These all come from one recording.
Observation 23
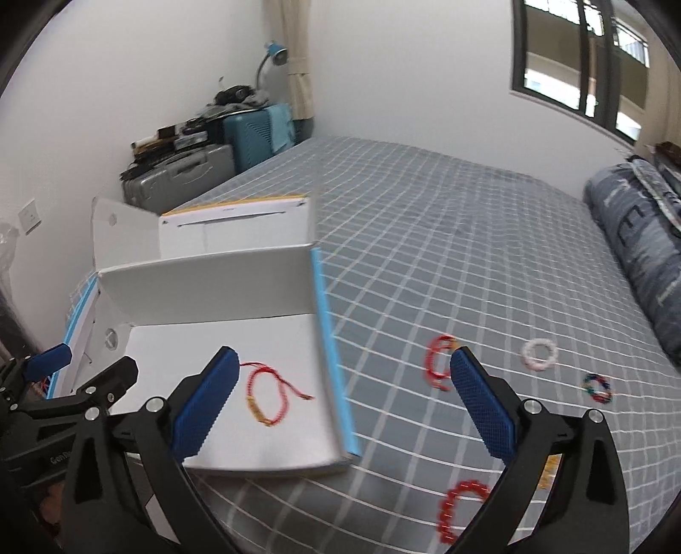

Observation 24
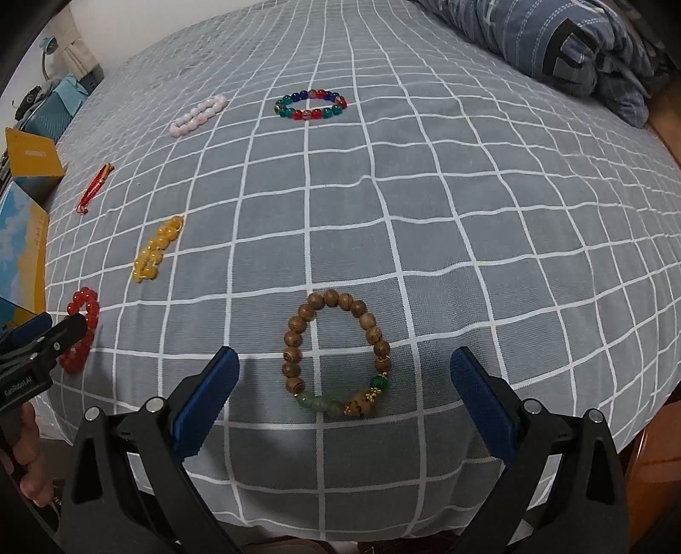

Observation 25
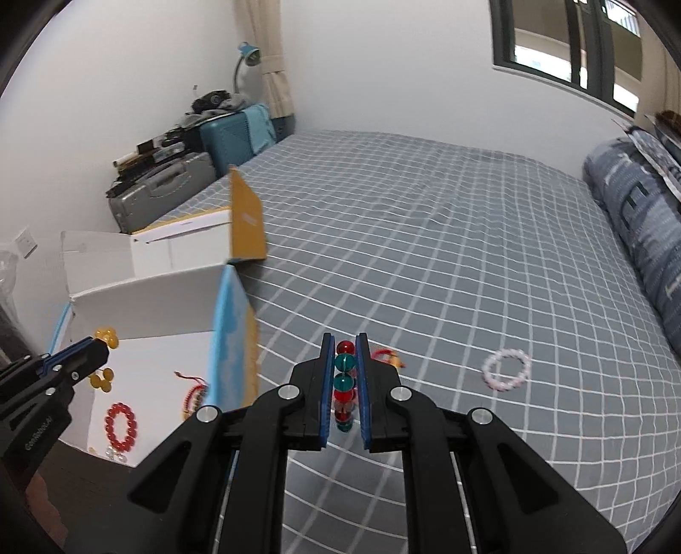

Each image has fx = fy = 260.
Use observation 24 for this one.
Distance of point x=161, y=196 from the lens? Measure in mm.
~182mm

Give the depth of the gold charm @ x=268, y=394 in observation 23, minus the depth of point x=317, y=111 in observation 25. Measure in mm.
-834mm

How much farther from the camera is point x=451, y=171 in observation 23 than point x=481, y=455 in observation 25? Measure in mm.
890mm

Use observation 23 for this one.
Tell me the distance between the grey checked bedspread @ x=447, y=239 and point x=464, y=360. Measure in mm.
~548mm

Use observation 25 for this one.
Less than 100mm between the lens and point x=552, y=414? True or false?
false

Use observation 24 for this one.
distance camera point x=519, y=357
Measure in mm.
~113mm

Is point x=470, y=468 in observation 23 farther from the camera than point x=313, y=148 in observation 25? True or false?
false

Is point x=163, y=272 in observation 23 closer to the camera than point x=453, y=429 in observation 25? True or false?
false

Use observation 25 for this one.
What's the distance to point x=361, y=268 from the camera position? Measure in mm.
~466mm

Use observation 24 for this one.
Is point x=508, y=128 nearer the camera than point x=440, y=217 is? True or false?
false

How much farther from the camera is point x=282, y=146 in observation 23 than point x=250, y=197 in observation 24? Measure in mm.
963mm

